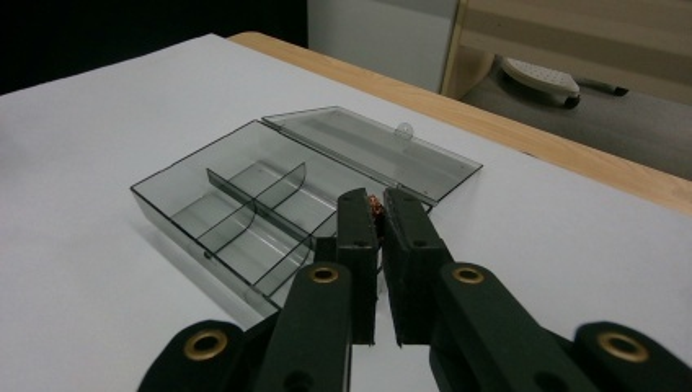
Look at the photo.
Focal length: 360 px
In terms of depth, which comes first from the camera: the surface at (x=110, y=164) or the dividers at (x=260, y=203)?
I'd say the dividers at (x=260, y=203).

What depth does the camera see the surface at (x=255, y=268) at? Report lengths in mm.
255 mm or so.

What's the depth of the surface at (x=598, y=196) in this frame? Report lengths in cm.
Somewhere near 32 cm.

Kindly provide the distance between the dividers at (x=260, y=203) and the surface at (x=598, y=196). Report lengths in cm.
Looks like 30 cm.

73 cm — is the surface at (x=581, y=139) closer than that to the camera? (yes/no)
no

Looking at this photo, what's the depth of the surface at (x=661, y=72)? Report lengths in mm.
It's 1011 mm away.

